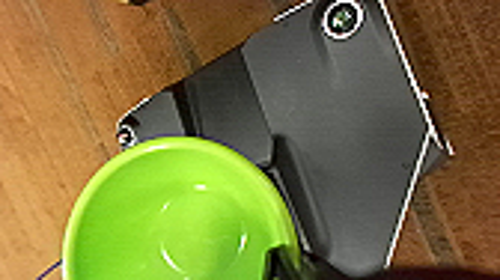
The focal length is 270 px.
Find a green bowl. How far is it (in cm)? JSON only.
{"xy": [177, 218], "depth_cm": 16.5}
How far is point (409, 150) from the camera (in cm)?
38.0
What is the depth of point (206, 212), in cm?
16.4
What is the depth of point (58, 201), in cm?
142.2
